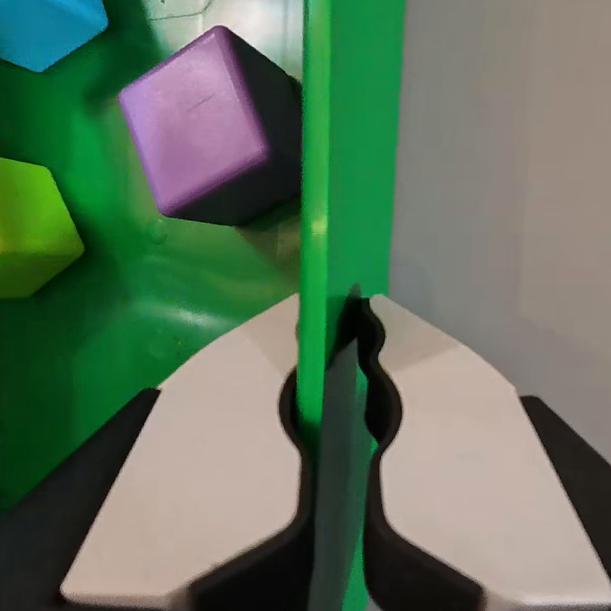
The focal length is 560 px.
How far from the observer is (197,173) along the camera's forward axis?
16.1cm

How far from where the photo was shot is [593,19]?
6.31 inches

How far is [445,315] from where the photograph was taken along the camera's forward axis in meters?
0.183

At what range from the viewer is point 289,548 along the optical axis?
0.070 meters

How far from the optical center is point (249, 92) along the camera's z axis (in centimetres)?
15.6

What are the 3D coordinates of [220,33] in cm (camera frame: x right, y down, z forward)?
(-2.2, -7.3, 15.6)

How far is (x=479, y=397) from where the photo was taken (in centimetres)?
9.3

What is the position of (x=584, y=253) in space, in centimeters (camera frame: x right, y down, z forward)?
(8.5, -1.6, 16.4)

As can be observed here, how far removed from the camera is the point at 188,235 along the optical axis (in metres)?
0.212

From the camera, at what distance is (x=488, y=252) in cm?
17.6

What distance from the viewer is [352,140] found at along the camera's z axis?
0.115m
